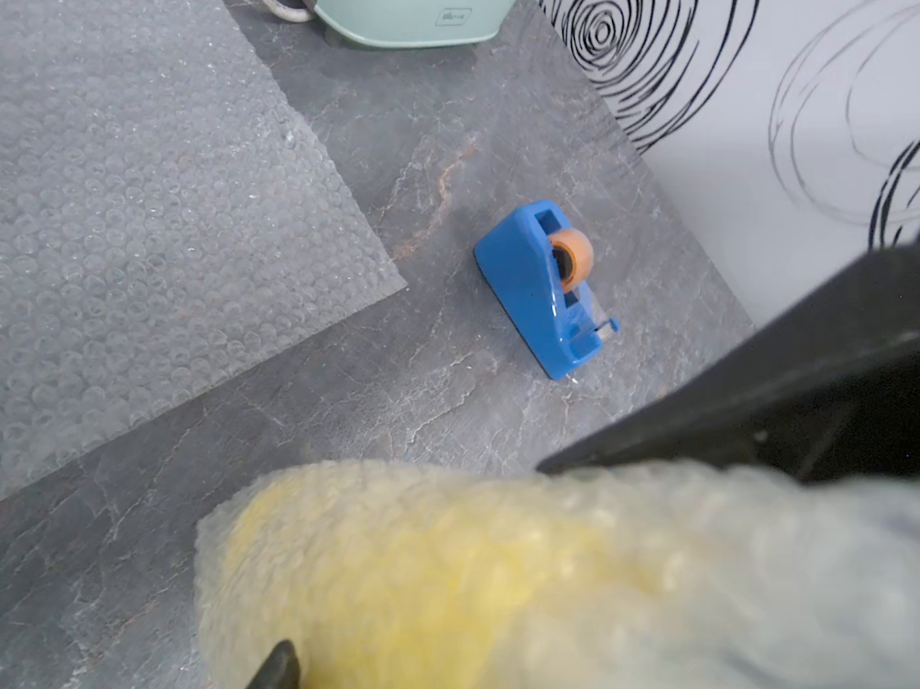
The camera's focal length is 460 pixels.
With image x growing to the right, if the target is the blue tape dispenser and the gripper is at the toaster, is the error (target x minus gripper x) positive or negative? positive
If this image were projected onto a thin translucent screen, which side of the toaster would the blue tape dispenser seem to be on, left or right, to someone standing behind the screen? left
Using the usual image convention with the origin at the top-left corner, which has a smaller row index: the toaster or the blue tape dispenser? the toaster
